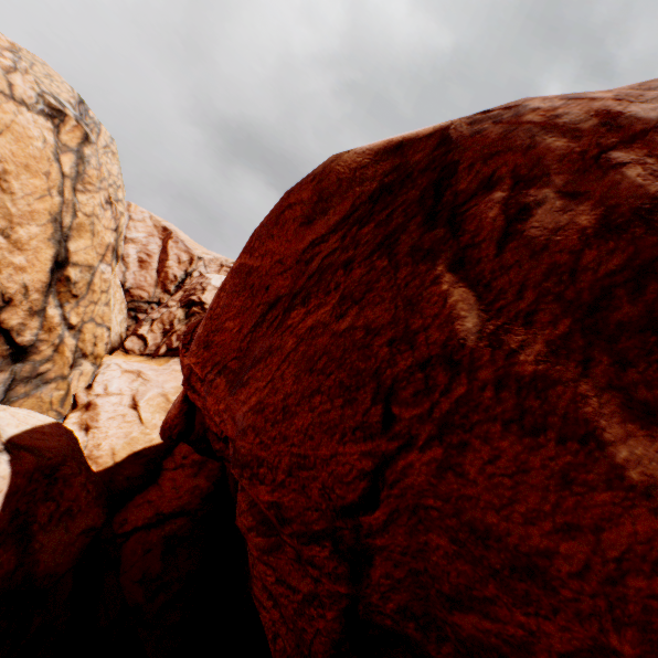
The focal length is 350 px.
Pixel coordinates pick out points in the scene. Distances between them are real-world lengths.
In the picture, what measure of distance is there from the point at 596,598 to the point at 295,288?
4841mm

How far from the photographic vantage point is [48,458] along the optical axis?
6.90 meters

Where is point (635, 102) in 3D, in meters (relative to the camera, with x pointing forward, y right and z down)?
(4.45, 3.74, -2.77)

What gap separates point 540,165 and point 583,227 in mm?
1078

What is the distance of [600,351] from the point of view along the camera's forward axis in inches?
130

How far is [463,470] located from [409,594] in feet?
6.18

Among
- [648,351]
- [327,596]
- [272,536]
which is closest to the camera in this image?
[648,351]

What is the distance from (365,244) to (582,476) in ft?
12.0

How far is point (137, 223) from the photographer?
4158 cm

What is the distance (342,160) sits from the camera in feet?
19.1

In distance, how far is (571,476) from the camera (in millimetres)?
2947

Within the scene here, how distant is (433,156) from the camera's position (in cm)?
544

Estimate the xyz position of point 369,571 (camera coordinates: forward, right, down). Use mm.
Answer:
(4388, 498, 3021)

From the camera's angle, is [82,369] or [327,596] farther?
[82,369]

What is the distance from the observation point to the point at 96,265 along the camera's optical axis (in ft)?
72.1

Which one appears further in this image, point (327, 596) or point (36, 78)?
point (36, 78)

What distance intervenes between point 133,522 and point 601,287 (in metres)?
23.3

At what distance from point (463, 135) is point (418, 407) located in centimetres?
409

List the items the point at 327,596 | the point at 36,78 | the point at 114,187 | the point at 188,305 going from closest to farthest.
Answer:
the point at 327,596
the point at 36,78
the point at 114,187
the point at 188,305

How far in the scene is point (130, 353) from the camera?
28.0 m

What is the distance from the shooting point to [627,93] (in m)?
4.65

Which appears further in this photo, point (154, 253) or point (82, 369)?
point (154, 253)

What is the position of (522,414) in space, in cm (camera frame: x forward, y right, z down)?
(333, 180, 80)
